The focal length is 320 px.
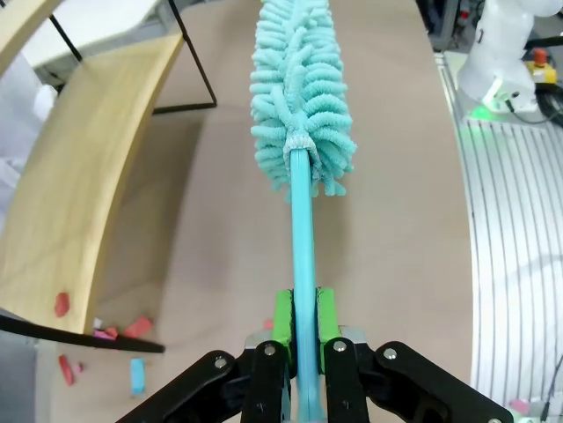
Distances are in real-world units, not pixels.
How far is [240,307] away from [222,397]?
11.68 inches

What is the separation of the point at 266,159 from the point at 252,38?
546 millimetres

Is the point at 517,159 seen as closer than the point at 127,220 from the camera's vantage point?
No

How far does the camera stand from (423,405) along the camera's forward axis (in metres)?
0.080

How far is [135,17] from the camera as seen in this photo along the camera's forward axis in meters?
0.756

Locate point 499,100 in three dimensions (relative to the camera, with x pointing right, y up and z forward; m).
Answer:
(0.486, 0.266, 0.580)

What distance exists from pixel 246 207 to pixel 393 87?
320 mm

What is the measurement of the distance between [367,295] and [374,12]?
602 millimetres

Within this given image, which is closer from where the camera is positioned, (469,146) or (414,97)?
(414,97)

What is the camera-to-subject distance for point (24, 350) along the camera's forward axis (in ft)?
1.274

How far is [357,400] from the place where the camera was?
78 millimetres

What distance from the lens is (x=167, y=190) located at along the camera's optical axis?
471mm

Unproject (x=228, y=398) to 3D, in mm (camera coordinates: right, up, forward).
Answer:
(-20, -62, 96)

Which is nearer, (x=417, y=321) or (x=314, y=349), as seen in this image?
(x=314, y=349)

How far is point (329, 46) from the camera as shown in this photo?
0.178 meters

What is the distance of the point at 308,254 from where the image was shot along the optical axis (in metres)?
0.139

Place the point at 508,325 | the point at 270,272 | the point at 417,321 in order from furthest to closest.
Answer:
the point at 508,325 → the point at 270,272 → the point at 417,321

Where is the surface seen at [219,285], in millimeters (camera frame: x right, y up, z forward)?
(-85, -89, 399)

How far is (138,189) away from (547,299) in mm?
759

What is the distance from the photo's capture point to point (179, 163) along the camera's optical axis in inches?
19.25

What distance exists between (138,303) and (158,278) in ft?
0.158

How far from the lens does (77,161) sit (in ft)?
1.018

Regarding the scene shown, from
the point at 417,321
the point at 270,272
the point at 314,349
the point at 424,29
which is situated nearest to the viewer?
the point at 314,349
